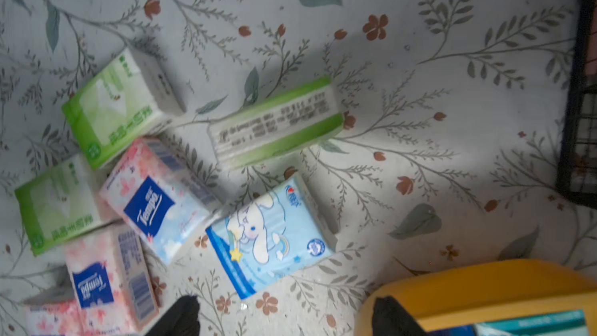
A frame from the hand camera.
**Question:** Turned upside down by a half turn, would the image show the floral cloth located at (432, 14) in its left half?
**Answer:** yes

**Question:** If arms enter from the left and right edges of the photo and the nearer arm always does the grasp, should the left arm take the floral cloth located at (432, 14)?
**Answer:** no

